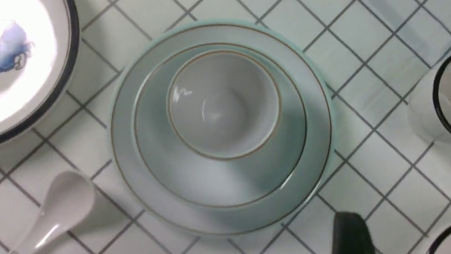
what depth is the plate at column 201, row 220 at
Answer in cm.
Its depth is about 32.5 centimetres.
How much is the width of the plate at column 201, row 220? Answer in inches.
Around 6.9 inches, I'd say.
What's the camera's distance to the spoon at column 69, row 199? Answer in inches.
That's 12.5 inches.
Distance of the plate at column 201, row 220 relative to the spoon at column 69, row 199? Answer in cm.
Around 10.1 centimetres, point to point.
